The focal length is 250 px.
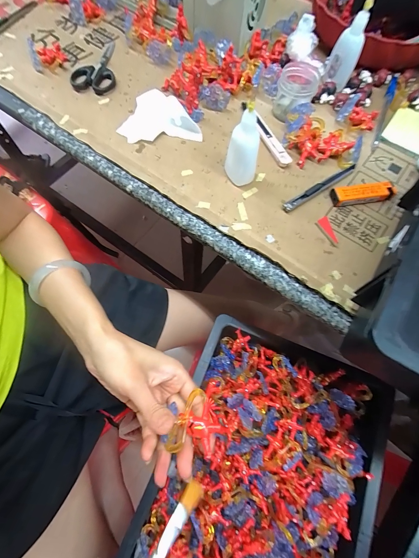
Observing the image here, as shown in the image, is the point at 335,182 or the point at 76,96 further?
the point at 76,96

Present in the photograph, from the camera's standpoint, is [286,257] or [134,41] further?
[134,41]

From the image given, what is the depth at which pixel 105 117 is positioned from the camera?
39.6 cm

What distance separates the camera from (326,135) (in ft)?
1.291

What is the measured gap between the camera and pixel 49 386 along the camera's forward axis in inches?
12.03

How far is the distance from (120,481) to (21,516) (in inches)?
7.60

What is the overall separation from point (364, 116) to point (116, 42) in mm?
444

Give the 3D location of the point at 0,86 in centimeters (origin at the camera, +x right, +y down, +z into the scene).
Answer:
(-33.5, -30.0, 41.8)

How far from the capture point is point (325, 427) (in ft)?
1.206

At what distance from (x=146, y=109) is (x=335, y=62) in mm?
291

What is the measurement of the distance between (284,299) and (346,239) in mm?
727

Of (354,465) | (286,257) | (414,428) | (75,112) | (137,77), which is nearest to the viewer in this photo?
(286,257)

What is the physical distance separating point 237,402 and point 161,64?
585 mm

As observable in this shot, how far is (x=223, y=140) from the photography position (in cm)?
37.9

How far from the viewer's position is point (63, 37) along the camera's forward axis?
0.482 meters

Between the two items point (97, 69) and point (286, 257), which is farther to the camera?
point (97, 69)

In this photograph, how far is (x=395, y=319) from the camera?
0.177m

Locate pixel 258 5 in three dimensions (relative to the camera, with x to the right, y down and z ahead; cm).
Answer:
(7.4, -42.0, 44.2)

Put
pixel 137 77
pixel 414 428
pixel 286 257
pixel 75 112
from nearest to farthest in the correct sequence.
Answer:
pixel 286 257, pixel 75 112, pixel 137 77, pixel 414 428

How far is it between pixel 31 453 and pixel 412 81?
0.810 metres

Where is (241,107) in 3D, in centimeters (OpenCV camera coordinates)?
(4.8, -25.4, 40.8)

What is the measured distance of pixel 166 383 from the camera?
0.743 feet

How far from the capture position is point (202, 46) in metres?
0.454
